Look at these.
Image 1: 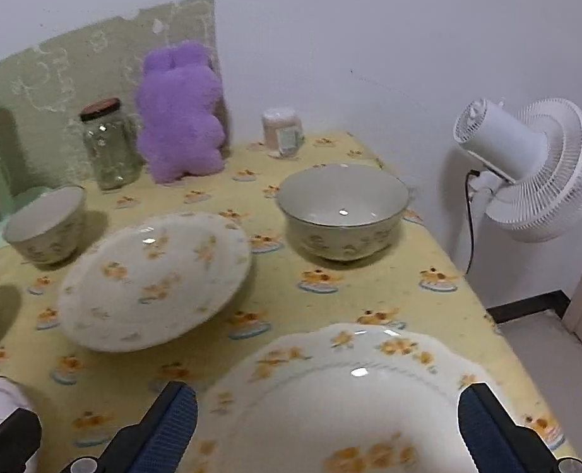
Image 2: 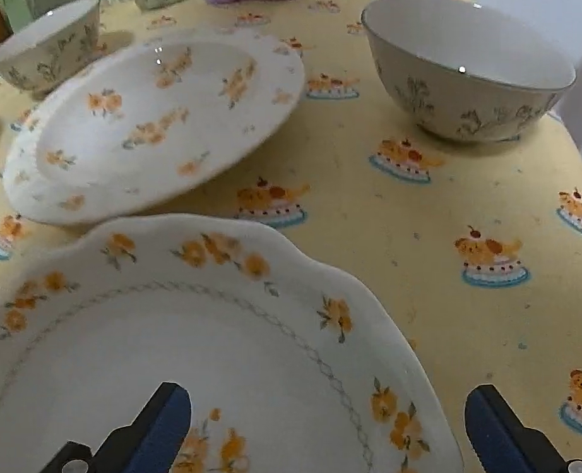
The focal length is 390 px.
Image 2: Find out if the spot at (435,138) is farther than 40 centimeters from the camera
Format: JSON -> {"value": false}
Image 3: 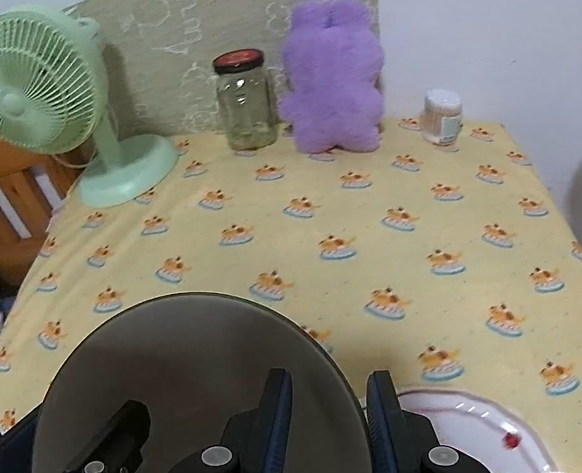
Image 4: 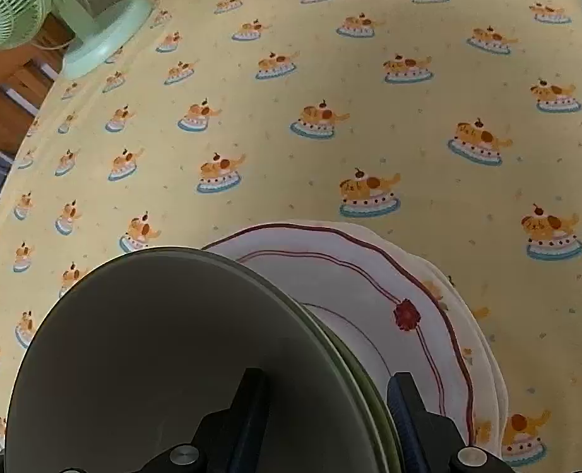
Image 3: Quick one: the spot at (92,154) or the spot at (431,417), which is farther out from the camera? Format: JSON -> {"value": "spot at (92,154)"}
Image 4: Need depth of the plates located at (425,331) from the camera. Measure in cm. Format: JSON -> {"value_cm": 15.0}
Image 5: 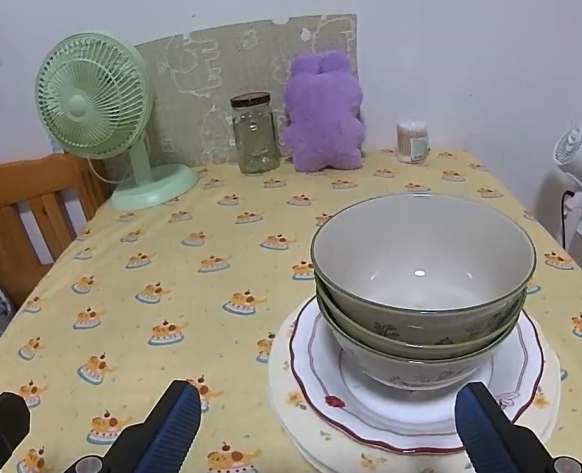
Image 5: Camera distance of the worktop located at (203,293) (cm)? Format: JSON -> {"value_cm": 42.2}
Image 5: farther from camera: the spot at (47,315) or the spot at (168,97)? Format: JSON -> {"value": "spot at (168,97)"}
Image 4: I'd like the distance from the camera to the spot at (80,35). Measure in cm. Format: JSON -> {"value_cm": 49.3}
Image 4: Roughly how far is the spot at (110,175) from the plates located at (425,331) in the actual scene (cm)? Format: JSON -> {"value_cm": 32.5}
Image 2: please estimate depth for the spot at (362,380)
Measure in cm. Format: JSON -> {"value_cm": 12.5}
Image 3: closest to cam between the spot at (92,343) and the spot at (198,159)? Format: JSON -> {"value": "spot at (92,343)"}
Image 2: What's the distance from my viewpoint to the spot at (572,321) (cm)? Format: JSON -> {"value_cm": 15.1}
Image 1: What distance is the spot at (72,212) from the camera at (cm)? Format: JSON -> {"value_cm": 42.2}
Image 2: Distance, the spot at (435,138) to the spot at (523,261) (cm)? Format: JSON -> {"value_cm": 9.9}
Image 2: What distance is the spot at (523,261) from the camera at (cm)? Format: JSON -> {"value_cm": 17.5}
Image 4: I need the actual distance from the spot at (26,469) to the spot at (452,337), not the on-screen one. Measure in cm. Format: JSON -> {"value_cm": 17.4}
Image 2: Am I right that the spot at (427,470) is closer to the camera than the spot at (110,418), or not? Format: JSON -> {"value": true}
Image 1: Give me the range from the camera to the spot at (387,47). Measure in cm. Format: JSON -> {"value_cm": 65.2}
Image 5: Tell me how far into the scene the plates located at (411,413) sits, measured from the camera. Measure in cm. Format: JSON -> {"value_cm": 23.0}
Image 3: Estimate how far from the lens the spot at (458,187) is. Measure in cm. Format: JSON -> {"value_cm": 47.2}
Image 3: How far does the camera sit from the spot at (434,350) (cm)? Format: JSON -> {"value_cm": 31.7}
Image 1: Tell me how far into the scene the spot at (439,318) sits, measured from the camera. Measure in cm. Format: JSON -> {"value_cm": 32.5}
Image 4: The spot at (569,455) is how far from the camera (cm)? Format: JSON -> {"value_cm": 14.2}
